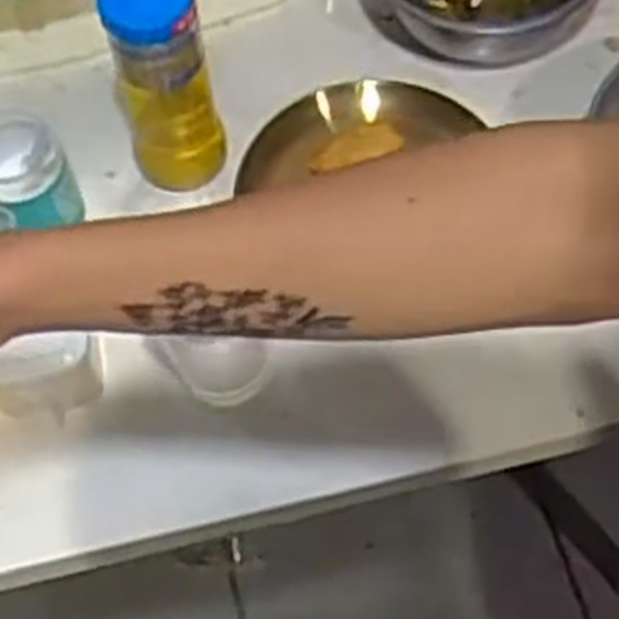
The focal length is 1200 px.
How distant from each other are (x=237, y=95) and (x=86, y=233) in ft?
1.421

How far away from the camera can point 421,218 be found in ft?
1.418

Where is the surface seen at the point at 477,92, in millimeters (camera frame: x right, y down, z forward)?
(123, -158, 880)

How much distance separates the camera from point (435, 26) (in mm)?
860

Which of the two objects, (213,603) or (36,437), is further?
(213,603)

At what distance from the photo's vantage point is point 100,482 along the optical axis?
76.5cm

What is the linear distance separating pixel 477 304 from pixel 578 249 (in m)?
0.042

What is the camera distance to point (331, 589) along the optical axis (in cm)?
141.1

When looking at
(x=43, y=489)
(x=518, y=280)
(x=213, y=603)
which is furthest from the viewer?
(x=213, y=603)

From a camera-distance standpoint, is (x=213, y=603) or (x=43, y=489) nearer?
(x=43, y=489)

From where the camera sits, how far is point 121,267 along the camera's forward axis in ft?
1.503

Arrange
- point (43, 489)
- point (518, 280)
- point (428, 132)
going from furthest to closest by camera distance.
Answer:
1. point (428, 132)
2. point (43, 489)
3. point (518, 280)

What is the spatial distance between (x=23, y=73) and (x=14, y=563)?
382 mm

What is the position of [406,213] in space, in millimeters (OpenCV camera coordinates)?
(35, -34, 433)

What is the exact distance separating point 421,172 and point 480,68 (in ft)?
1.565

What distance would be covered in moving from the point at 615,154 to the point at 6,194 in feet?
1.601

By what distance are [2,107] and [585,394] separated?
0.478m

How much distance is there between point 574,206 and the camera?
0.420 m

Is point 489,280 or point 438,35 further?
point 438,35

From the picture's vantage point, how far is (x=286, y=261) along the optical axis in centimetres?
44.9

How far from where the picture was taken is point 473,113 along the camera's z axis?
0.867 m

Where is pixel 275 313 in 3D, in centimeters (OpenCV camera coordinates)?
(-1.3, 0.2, 45.9)

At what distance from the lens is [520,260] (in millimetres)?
428
